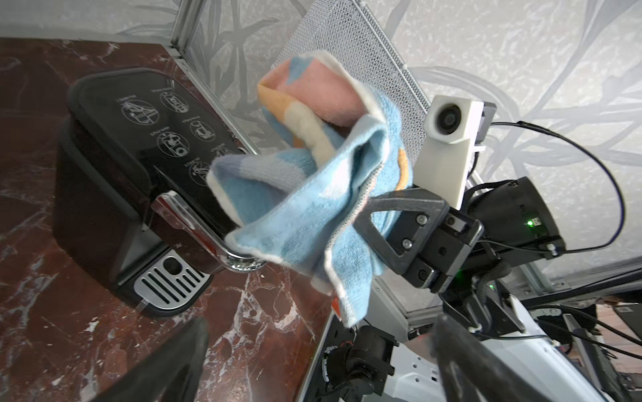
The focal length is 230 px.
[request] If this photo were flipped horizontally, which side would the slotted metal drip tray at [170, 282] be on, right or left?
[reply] right
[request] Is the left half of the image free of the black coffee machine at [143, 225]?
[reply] no
